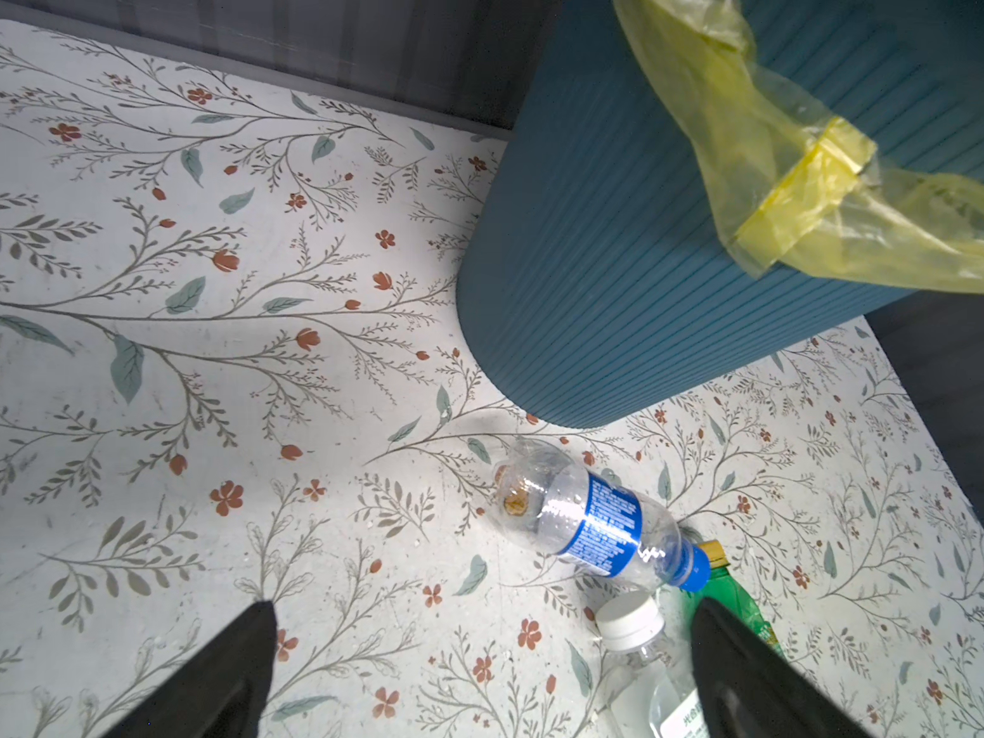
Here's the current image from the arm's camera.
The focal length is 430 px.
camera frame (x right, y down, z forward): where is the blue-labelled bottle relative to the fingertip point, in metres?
(0.046, 0.019, 0.153)

